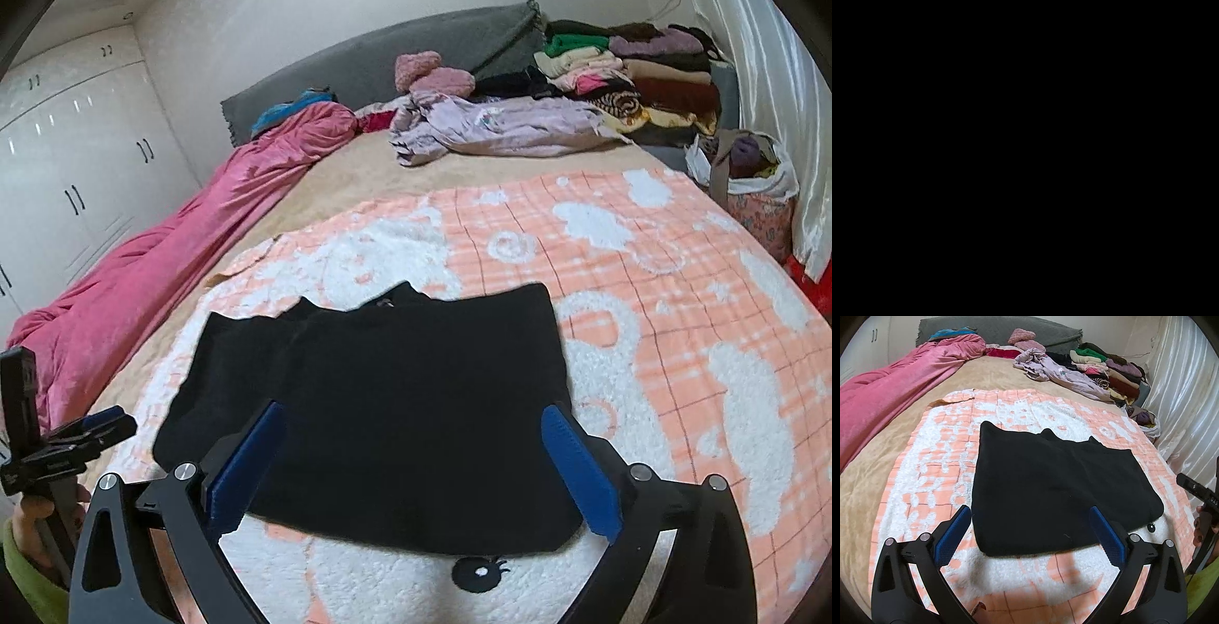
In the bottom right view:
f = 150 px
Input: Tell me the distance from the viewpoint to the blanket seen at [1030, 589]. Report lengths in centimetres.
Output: 13.5
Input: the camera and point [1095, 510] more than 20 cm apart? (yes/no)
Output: no
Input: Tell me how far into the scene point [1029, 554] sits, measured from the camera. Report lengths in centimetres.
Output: 17.0
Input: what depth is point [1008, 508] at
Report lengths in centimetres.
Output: 18.8
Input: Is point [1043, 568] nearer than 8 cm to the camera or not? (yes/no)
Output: no
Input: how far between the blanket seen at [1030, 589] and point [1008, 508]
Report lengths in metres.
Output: 0.114
